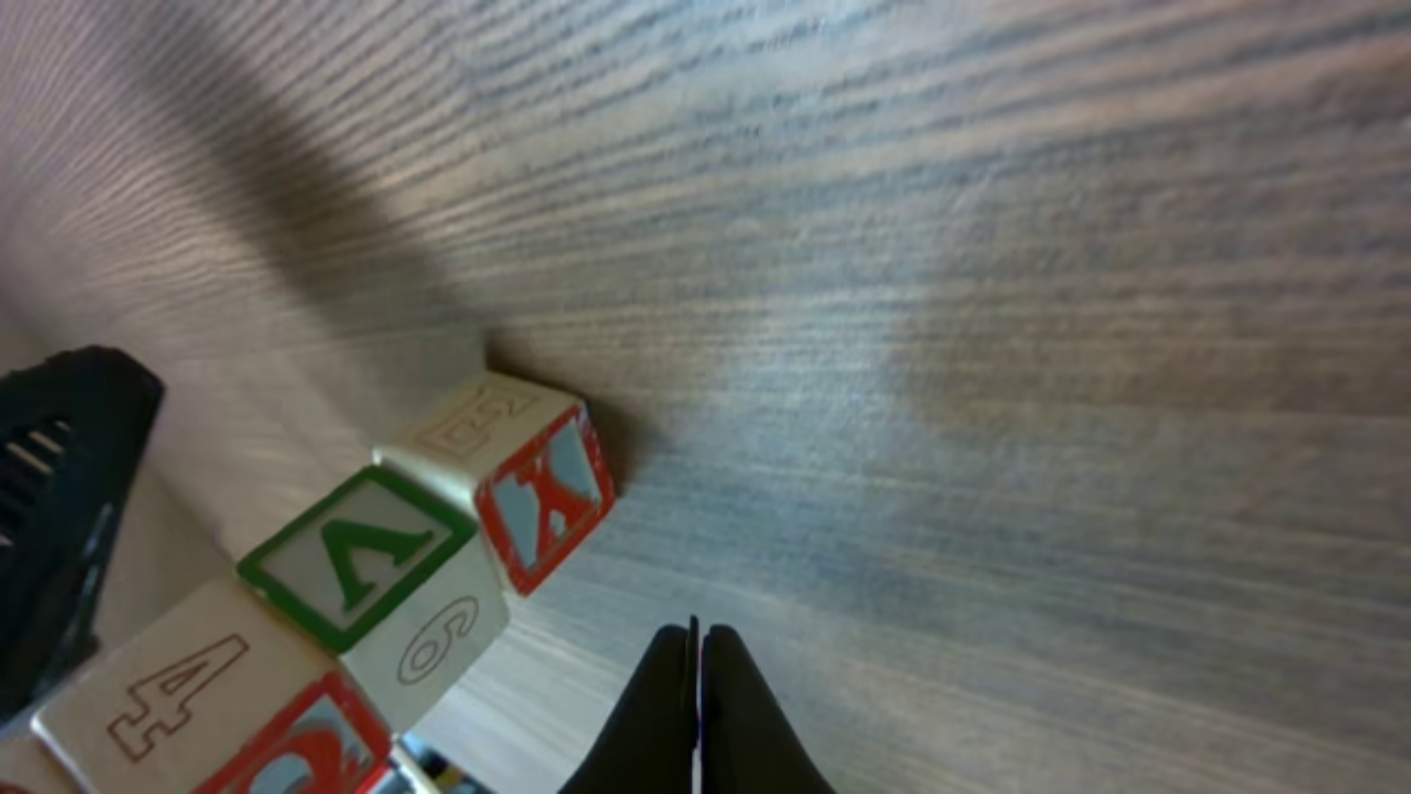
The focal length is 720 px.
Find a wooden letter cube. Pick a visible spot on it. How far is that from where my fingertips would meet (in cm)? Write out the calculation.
Where the fingertips would meet: pixel (697, 658), depth ~ 9.5 cm
Wooden letter cube: pixel (375, 572), depth ~ 11.6 cm
Ahead = object depth - fingertip depth = 11.6 - 9.5 = 2.1 cm
Right of the fingertips ~ -5.2 cm
Down from the fingertips ~ -0.6 cm
Straight-line distance = sqrt(ahead**2 + right**2 + down**2) = sqrt(2.1**2 + (-5.2)**2 + (-0.6)**2) = 5.6 cm
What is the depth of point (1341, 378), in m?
0.06
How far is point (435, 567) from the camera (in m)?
0.12
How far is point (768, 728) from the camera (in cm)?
6.5
